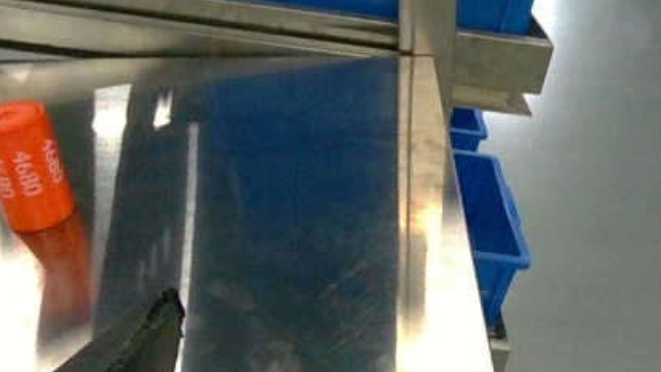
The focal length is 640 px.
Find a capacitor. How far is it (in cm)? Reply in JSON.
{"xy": [23, 168], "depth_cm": 42.5}
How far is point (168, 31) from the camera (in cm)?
74.5
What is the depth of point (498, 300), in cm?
109.2
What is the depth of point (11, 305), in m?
0.39
